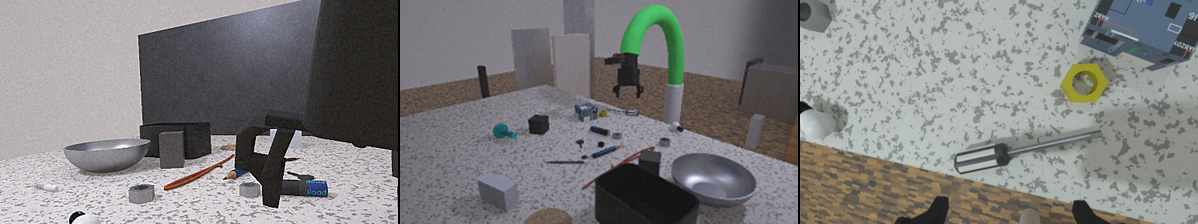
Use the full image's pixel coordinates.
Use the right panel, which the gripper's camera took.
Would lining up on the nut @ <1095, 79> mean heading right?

yes

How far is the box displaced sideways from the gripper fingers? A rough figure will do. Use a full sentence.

The side-to-side move that centers the gripper on the box is 89 mm to the right.

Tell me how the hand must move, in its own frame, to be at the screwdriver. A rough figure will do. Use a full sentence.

The hand-frame displacement from the fingertips to the screwdriver is 6 mm to the left, 12 mm up and 47 mm forward.

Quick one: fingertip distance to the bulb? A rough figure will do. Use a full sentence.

From the end effector fingertips to the bulb it is 221 mm.

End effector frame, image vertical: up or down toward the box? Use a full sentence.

In image space, the end effector points at the box after moving up.

